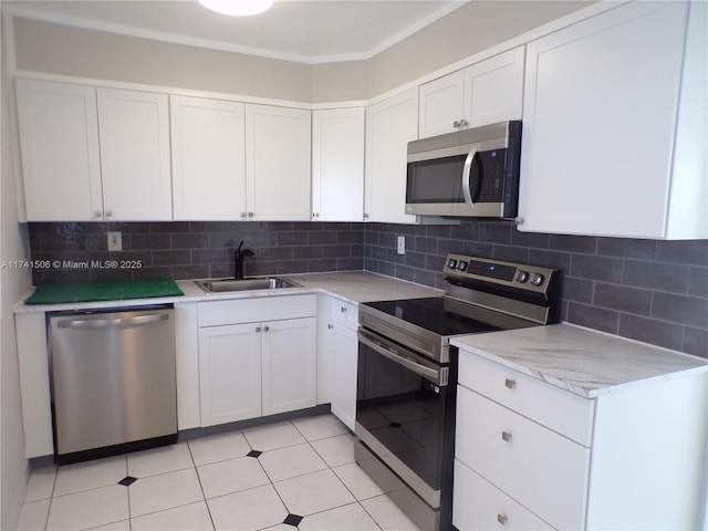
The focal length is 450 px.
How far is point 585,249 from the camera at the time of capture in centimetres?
192

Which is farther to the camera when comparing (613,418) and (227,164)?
(227,164)

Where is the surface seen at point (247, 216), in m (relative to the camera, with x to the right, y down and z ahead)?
(-0.72, -0.33, 3.04)

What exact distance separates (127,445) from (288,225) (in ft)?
5.84

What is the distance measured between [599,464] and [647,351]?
0.53m

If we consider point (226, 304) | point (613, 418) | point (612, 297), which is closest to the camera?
point (613, 418)

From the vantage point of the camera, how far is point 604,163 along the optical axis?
1.55 m

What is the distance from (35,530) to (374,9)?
2.97 metres

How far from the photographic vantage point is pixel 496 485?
167 cm

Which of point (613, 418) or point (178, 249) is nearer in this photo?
point (613, 418)

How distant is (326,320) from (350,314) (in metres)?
0.35

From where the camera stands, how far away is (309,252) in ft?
11.6

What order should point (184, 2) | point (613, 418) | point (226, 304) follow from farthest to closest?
1. point (226, 304)
2. point (184, 2)
3. point (613, 418)

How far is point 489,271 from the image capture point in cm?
232

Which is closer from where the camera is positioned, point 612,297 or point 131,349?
point 612,297

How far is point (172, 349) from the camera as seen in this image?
8.63 ft

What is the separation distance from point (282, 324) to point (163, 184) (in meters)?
1.15

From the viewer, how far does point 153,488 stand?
7.55 feet

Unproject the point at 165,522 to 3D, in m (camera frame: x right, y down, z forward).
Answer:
(-0.86, 1.17, 2.05)

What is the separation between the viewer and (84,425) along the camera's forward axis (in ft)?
8.11

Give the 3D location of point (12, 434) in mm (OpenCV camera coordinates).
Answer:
(-1608, 795, 2123)

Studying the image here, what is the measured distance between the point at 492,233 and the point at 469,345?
877 mm

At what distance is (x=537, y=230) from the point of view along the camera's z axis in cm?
182
